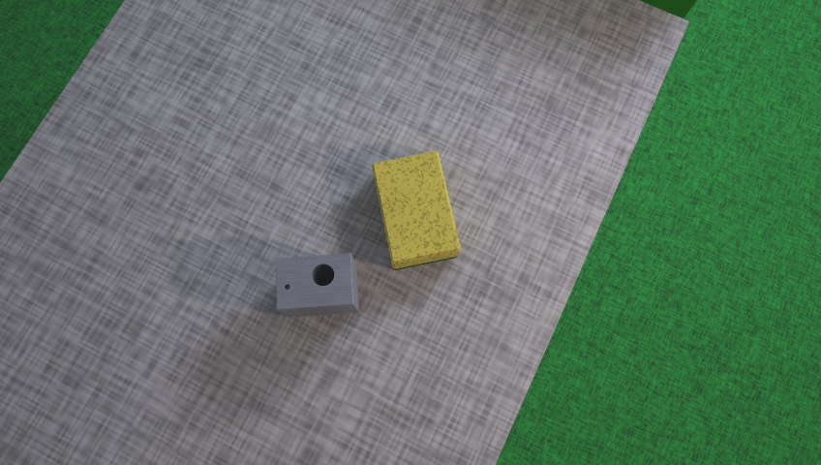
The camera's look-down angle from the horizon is 76 degrees.
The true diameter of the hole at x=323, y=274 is 1.9 centimetres.
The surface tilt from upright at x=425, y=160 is 89 degrees.
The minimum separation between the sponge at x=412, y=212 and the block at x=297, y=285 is 3.3 centimetres.
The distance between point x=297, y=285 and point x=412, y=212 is 12.3 centimetres.
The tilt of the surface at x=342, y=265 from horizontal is 0 degrees.
